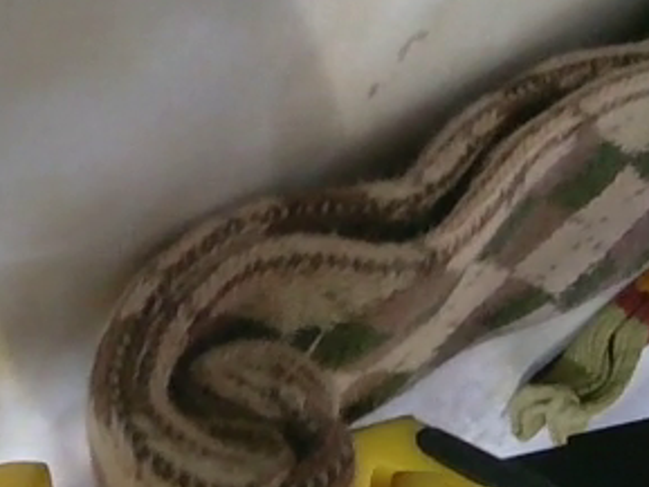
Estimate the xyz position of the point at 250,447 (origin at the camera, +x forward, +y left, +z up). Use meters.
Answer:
(0.093, 0.008, -0.021)

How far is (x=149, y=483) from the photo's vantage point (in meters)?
0.089

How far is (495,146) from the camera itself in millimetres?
108

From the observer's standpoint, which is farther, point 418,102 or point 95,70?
point 418,102

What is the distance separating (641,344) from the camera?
0.973 ft

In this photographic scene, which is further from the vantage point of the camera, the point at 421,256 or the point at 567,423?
the point at 567,423

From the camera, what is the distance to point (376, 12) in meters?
0.080

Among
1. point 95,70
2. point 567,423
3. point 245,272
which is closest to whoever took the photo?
point 95,70

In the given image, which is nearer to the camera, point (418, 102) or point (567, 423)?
point (418, 102)

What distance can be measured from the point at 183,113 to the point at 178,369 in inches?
1.18

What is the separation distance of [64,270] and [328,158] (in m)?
0.032

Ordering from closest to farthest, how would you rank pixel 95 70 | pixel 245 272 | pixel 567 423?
pixel 95 70 < pixel 245 272 < pixel 567 423

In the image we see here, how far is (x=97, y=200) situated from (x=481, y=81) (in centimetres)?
5.2

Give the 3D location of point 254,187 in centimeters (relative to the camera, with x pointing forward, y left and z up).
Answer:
(9.0, 0.7, 0.6)

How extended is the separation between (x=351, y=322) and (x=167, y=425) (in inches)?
1.14

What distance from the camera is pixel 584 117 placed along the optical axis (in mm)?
109

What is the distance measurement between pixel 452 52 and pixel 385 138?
0.040ft

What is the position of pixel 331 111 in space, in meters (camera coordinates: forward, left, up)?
(0.088, -0.001, 0.013)

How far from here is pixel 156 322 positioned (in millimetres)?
87

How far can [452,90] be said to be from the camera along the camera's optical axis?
0.103 meters

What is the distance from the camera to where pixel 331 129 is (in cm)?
9.1

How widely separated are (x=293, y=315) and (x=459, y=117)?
30mm

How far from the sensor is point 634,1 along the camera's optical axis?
4.63 inches
